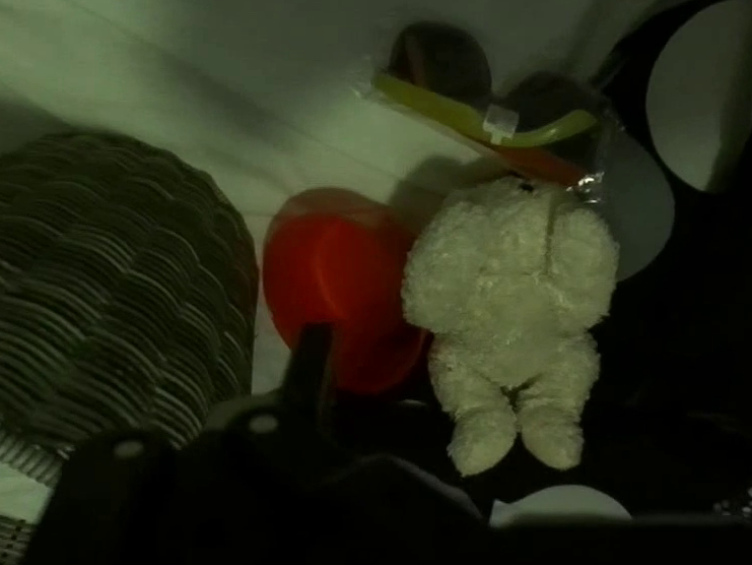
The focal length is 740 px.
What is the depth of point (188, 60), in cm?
43.6
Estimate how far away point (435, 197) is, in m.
0.473
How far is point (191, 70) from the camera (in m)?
0.439
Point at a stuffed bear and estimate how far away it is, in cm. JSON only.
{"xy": [515, 304], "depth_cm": 41.1}
